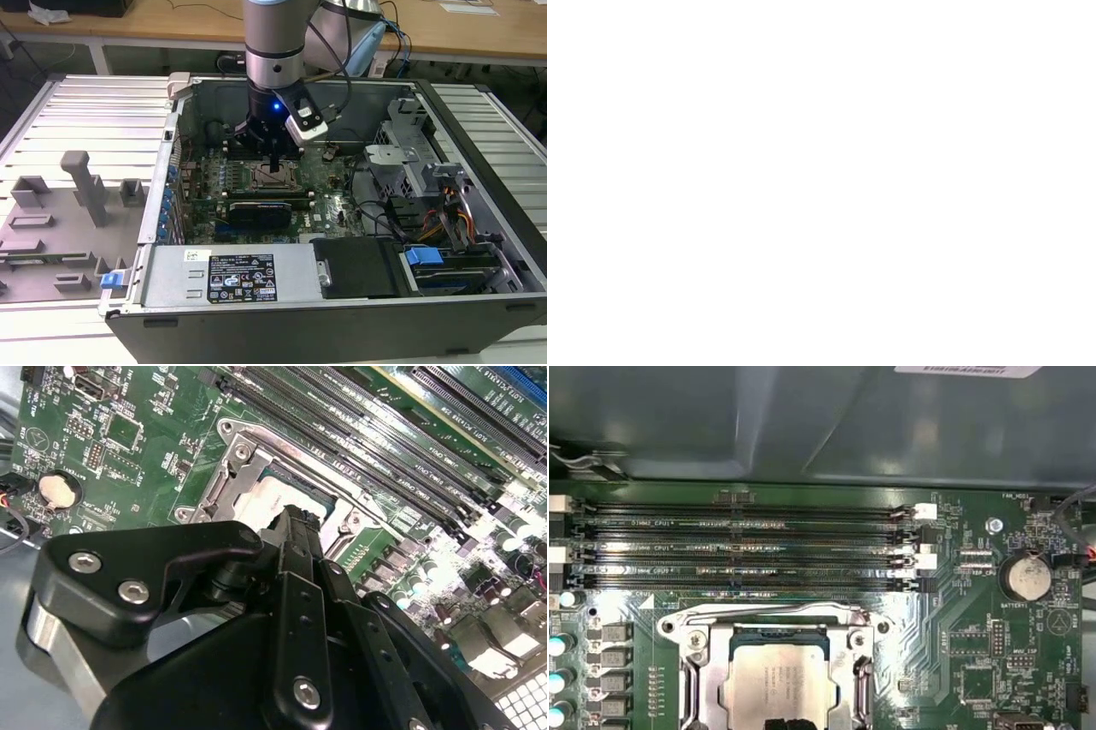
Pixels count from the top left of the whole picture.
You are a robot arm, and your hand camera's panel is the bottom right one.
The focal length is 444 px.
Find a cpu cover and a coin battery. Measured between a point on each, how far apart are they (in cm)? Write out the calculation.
Cpu cover: pixel (712, 683), depth ≈ 18.4 cm
Coin battery: pixel (1024, 578), depth ≈ 19.6 cm
Offset across the image ≈ 14.5 cm
Depth offset = 19.6 - 18.4 = 1.2 cm
Total distance = sqrt(offset across the image^2 + depth offset^2) = sqrt(14.5^2 + 1.2^2) = 14.5 cm
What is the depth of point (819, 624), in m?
0.191
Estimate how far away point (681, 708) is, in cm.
18.5
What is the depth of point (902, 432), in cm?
13.3
